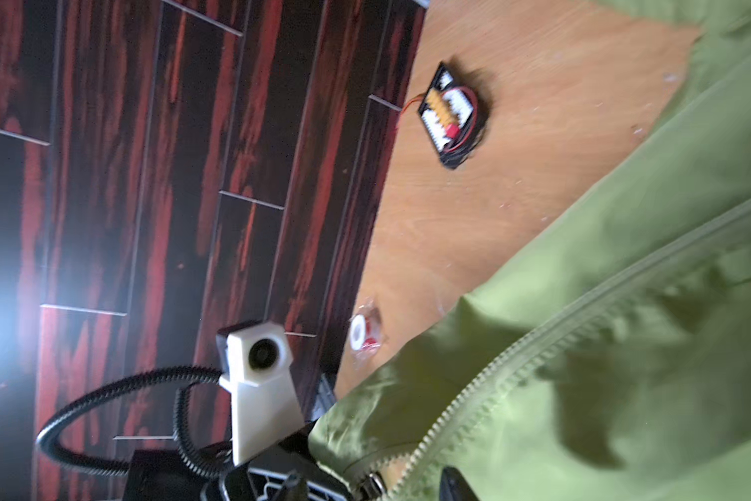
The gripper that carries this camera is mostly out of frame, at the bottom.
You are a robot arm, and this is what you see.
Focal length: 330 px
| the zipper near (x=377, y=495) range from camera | 6.2 inches |
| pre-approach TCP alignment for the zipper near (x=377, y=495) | 0.2 inches right, 2.5 inches down |
